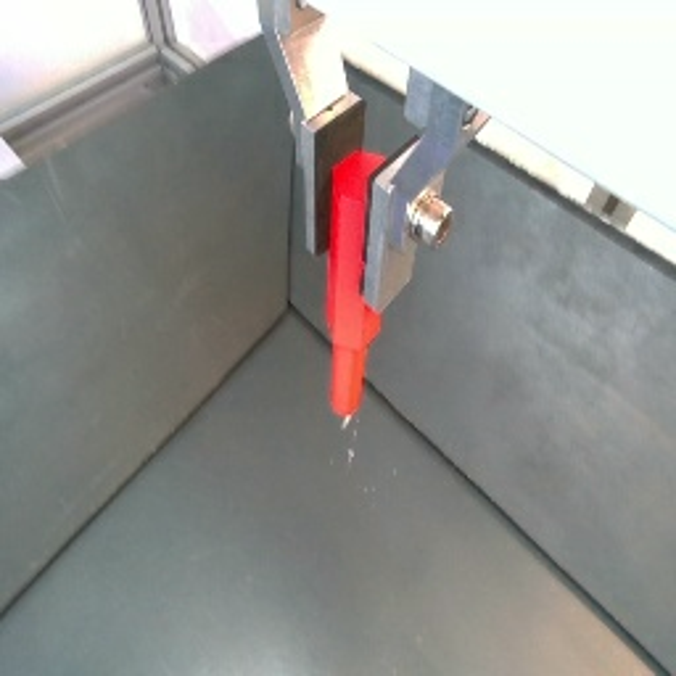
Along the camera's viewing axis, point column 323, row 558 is 14.0 in out.
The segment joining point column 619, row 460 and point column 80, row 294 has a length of 17.7 in.
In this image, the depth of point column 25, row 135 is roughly 25.6 in.
